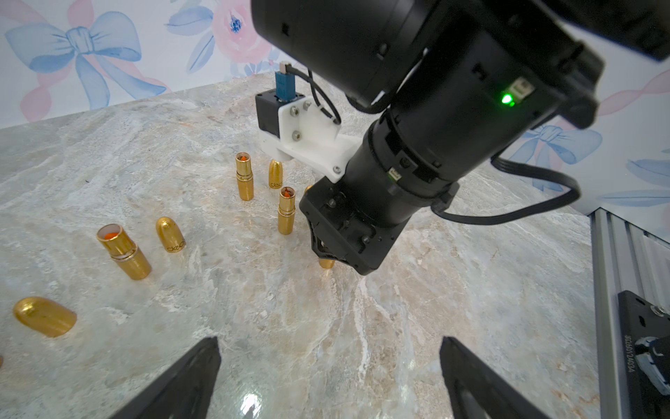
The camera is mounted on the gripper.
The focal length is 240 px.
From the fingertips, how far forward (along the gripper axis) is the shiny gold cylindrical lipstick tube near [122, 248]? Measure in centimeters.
approx. 9.7 cm
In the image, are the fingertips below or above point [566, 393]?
above
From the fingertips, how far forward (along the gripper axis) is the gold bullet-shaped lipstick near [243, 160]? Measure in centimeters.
approx. 20.0 cm
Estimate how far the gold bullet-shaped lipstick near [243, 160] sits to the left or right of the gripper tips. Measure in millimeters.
99 mm left
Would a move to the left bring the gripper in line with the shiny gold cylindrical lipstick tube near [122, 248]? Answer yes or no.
yes
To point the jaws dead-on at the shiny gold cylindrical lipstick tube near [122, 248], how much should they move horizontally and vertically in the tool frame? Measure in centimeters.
17.0 cm left and 2.3 cm down
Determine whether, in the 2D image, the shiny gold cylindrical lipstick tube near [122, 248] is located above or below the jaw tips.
above
